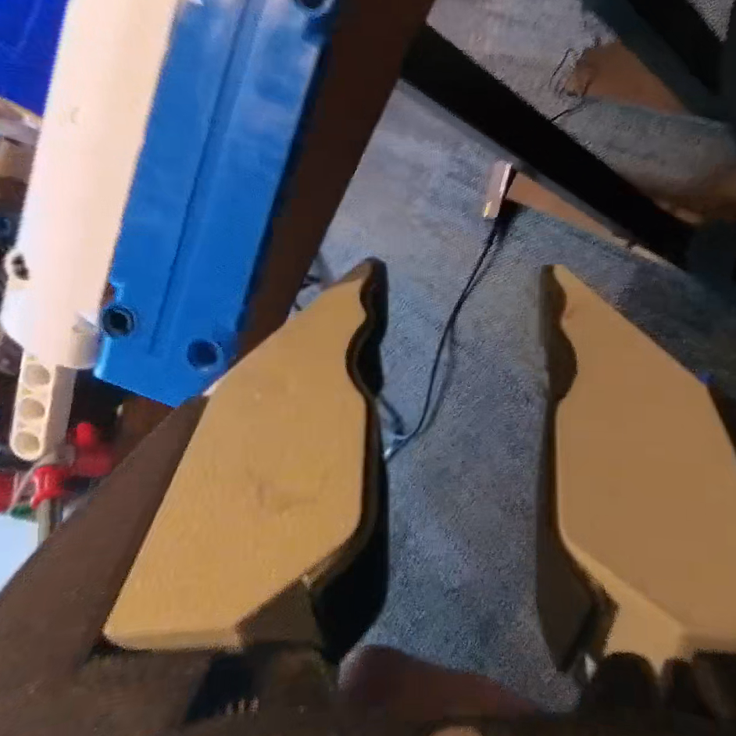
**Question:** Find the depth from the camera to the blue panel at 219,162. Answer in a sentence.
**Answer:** The z-distance from the camera to the blue panel at 219,162 is 11 centimeters.

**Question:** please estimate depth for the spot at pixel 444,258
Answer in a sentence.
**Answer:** Measured from the camera, the spot at pixel 444,258 is 116 centimeters away.

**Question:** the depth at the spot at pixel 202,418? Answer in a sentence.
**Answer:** The z-distance from the camera to the spot at pixel 202,418 is 10 centimeters.

